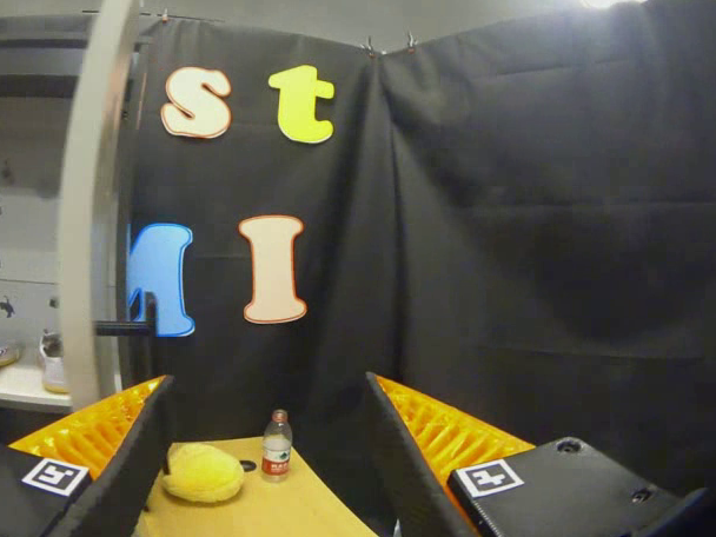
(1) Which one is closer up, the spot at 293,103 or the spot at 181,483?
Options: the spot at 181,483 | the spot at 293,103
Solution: the spot at 181,483
